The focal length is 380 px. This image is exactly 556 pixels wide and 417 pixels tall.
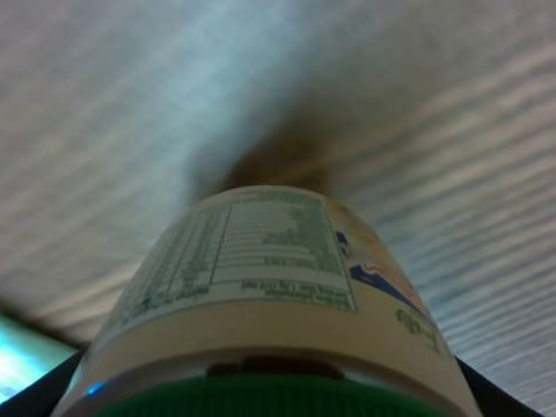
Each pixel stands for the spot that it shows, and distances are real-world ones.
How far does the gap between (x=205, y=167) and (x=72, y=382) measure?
8.5 cm

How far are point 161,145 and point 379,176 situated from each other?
78mm

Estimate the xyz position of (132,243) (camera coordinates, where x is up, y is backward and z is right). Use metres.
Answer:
(-0.014, -0.143, -0.056)

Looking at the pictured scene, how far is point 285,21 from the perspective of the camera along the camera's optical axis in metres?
0.120

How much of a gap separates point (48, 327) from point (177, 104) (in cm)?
10.9

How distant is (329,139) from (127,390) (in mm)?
102

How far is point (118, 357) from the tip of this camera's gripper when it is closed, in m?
0.049

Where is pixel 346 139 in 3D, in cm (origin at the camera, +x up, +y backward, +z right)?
(2.4, -13.0, 2.4)

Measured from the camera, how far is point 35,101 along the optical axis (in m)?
0.128

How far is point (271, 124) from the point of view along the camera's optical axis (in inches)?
5.08

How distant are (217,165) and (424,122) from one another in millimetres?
73

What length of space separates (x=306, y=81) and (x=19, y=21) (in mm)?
97

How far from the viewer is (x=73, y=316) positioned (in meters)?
0.153

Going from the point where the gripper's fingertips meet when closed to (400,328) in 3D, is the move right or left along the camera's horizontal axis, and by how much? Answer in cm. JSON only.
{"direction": "right", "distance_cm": 2.1}

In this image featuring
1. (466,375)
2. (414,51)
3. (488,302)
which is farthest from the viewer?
(488,302)

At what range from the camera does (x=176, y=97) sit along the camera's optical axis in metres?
0.127

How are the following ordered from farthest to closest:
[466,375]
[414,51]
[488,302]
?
[488,302], [414,51], [466,375]

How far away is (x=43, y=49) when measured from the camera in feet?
0.404

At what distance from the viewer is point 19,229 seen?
5.60 inches

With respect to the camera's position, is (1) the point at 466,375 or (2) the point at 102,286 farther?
(2) the point at 102,286

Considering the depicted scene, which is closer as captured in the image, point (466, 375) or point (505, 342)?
point (466, 375)

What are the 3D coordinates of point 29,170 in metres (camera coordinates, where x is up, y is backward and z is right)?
(0.014, -0.135, -0.092)

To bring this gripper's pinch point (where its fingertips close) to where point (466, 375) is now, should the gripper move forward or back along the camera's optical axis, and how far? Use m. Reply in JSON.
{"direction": "back", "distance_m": 0.028}

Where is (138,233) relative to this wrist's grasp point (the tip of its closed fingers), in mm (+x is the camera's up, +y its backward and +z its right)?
(25, -47, -51)

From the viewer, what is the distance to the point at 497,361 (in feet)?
0.509

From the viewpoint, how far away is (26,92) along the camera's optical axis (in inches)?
5.01

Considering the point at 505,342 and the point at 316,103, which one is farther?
the point at 505,342
